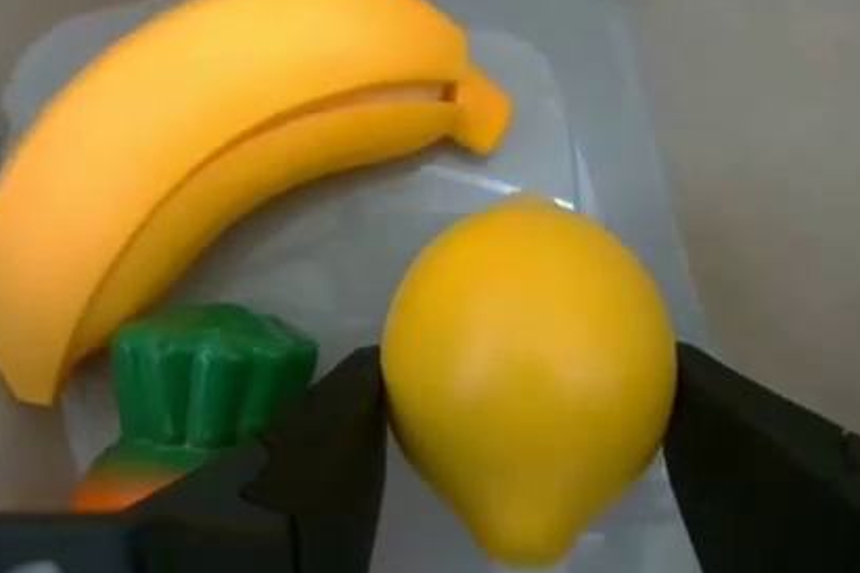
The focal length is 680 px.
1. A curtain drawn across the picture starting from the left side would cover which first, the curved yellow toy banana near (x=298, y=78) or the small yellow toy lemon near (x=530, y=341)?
the curved yellow toy banana
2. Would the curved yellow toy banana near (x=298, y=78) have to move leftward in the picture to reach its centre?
no
